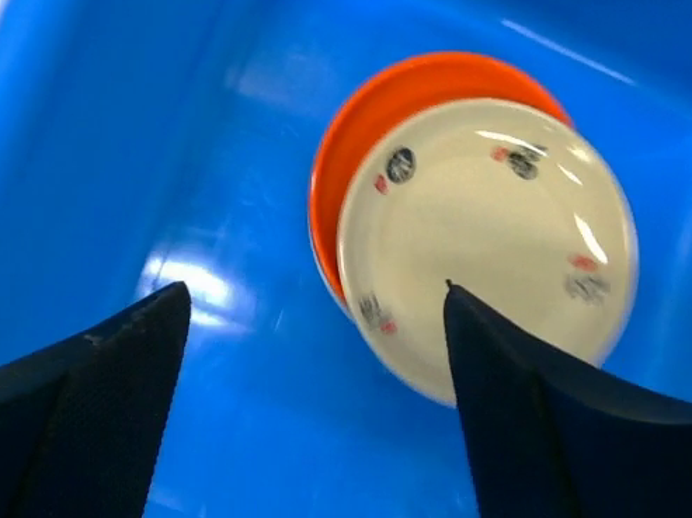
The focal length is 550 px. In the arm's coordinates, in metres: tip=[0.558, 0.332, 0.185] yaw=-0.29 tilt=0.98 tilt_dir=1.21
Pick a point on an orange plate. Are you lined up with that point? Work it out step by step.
Orange plate: at (428, 80)
Where the gripper would land, going straight down: (298, 288)
Error right in the picture ~ 0.065 m
Error up in the picture ~ 0.109 m
Picture right, in the arm's axes = (cos(yaw), sin(yaw)) = (cos(-0.29), sin(-0.29)) = (0.958, -0.286)
Picture up, in the arm's axes = (-sin(yaw), cos(yaw)) = (0.286, 0.958)
Move = error right * picture right + error up * picture up = 0.065 * (0.958, -0.286) + 0.109 * (0.286, 0.958) = (0.093, 0.086) m
Goal = tip + move = (0.558, 0.332) + (0.093, 0.086) = (0.651, 0.418) m
Length of the move = sqrt(0.093**2 + 0.086**2) = 0.127 m
Lined up (within 0.02 m)? 0.127 >= 0.02, so no
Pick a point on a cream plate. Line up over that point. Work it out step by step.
Cream plate: at (484, 197)
Where the gripper would land, going straight down: (298, 288)
Error right in the picture ~ 0.094 m
Error up in the picture ~ 0.047 m
Picture right, in the arm's axes = (cos(yaw), sin(yaw)) = (cos(-0.29), sin(-0.29)) = (0.958, -0.286)
Picture up, in the arm's axes = (-sin(yaw), cos(yaw)) = (0.286, 0.958)
Move = error right * picture right + error up * picture up = 0.094 * (0.958, -0.286) + 0.047 * (0.286, 0.958) = (0.103, 0.018) m
Goal = tip + move = (0.558, 0.332) + (0.103, 0.018) = (0.661, 0.350) m
Length of the move = sqrt(0.103**2 + 0.018**2) = 0.105 m
Lined up to begin with (within 0.02 m)? 0.105 >= 0.02, so no
